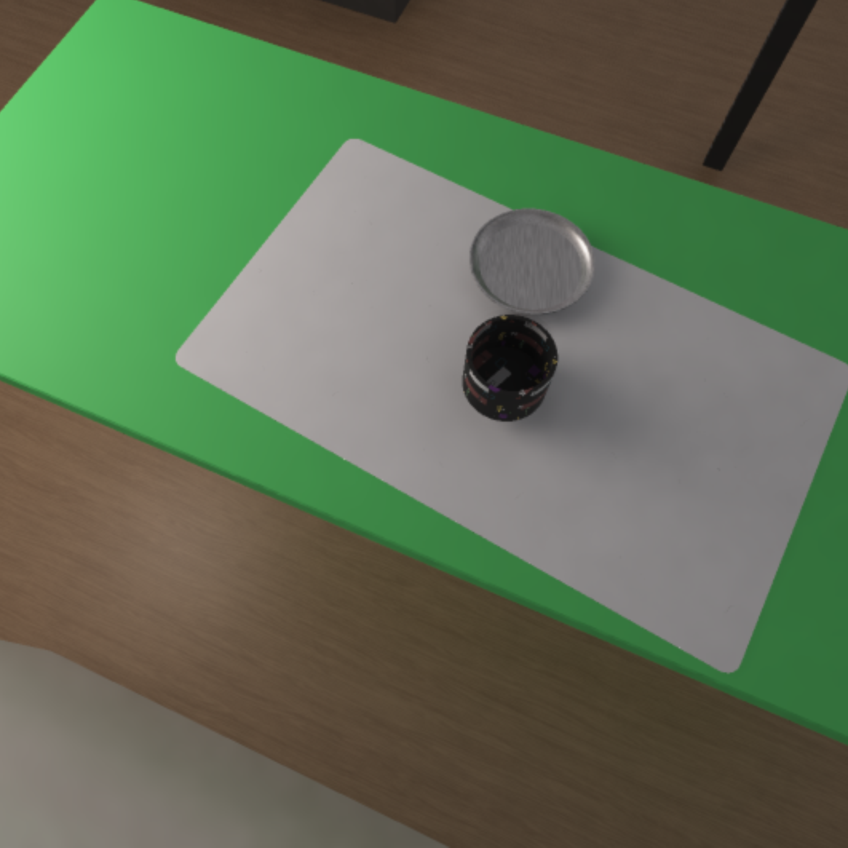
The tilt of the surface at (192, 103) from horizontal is 0 deg.
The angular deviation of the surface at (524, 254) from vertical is 90 deg.
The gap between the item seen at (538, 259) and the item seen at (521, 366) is 3.4 centimeters.
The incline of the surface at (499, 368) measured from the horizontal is 0 deg.
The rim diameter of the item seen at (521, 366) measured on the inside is 8.0 centimeters.
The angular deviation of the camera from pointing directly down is 22 deg.
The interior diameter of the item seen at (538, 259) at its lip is 13.5 centimeters.
